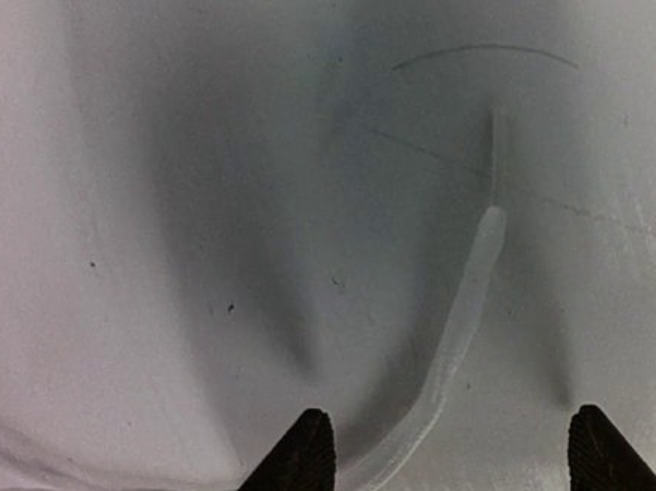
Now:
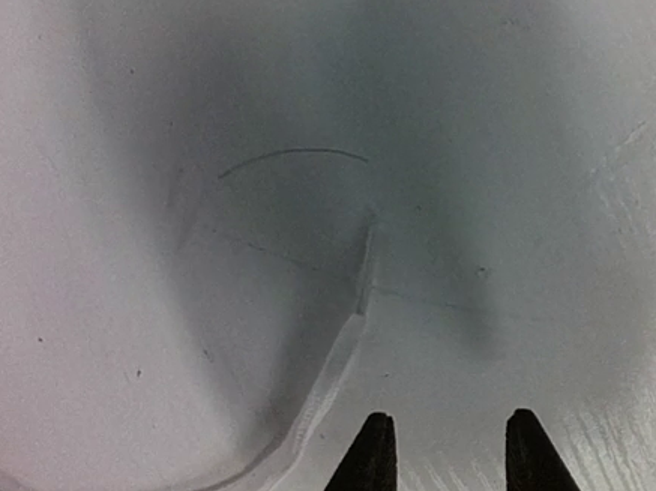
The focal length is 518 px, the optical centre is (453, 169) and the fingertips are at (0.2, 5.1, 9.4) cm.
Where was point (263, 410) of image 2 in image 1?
[399, 352]
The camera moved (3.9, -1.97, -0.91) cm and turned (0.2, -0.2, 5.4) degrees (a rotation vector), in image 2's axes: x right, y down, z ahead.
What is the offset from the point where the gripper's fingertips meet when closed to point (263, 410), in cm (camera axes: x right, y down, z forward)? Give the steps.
Same point in image 1: (399, 352)
Lens distortion: too large to triangulate
Estimated depth ≈ 11.2 cm
Right of the camera ≈ -4.7 cm
Down from the camera ≈ 5.9 cm
From the fingertips = (right, down, depth) - fingertips = (-4.7, 5.9, 11.2) - (0.2, 5.1, 9.4) = (-4.9, 0.8, 1.8) cm
Between the fingers? maybe
